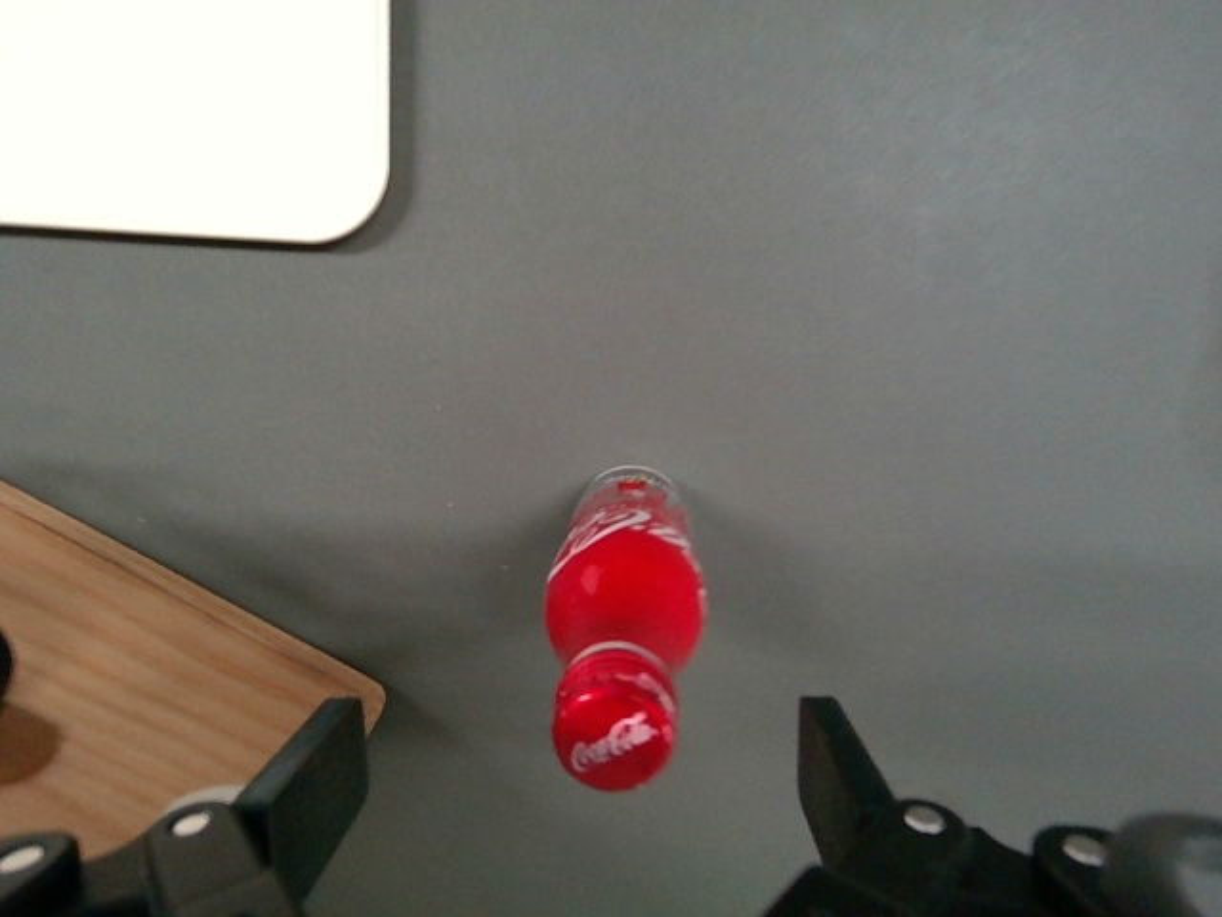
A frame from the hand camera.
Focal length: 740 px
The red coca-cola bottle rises 18.2 cm from the table.
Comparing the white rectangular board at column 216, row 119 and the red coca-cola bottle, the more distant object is the white rectangular board.
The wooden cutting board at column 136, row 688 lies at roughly 29.3 cm from the camera.
